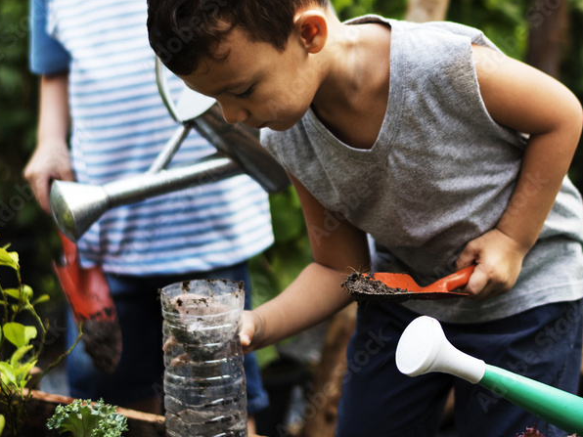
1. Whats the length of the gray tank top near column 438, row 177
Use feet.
Around 1.4 ft
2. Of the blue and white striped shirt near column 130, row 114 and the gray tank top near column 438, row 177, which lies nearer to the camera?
The gray tank top
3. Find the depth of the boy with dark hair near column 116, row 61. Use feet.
Around 6.7 ft
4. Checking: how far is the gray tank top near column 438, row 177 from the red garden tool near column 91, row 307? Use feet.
Around 2.0 ft
